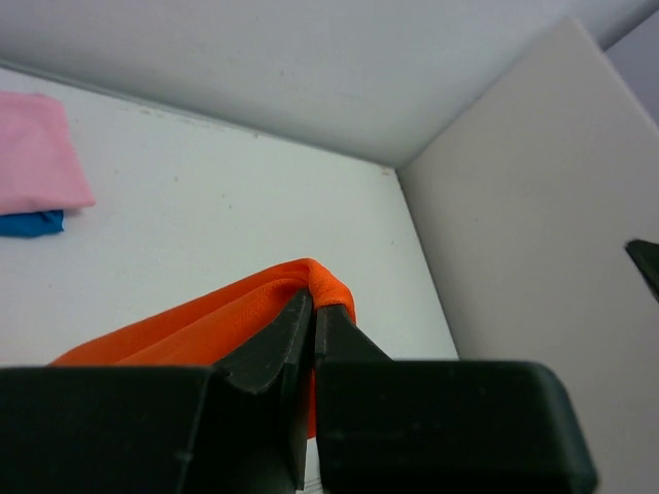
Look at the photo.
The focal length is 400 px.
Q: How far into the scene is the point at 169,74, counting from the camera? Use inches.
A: approx. 30.2 in
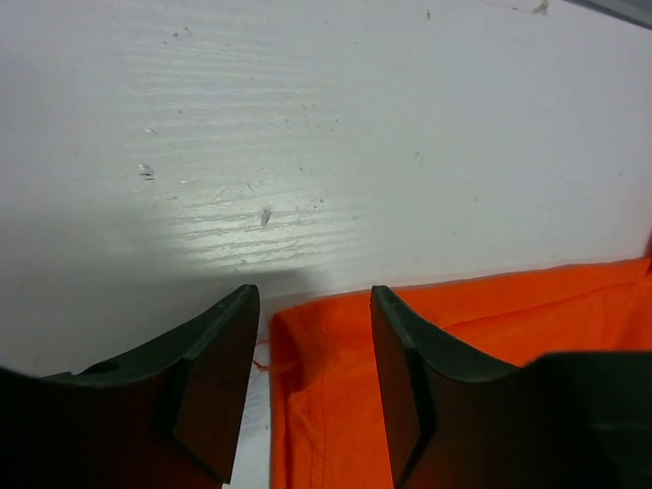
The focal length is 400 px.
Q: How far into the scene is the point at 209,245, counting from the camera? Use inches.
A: approx. 5.4 in
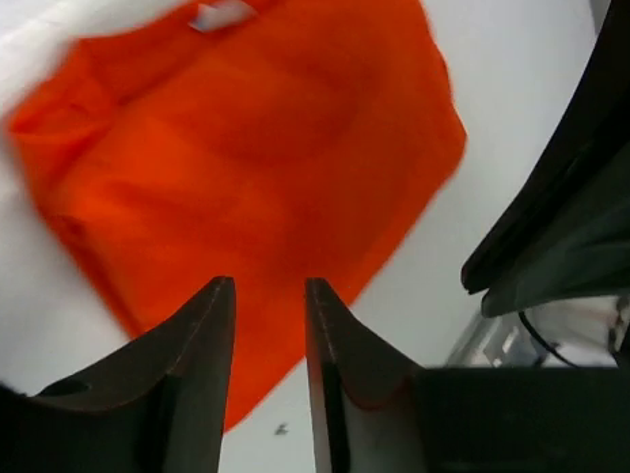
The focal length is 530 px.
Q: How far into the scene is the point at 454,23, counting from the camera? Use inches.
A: approx. 16.2 in
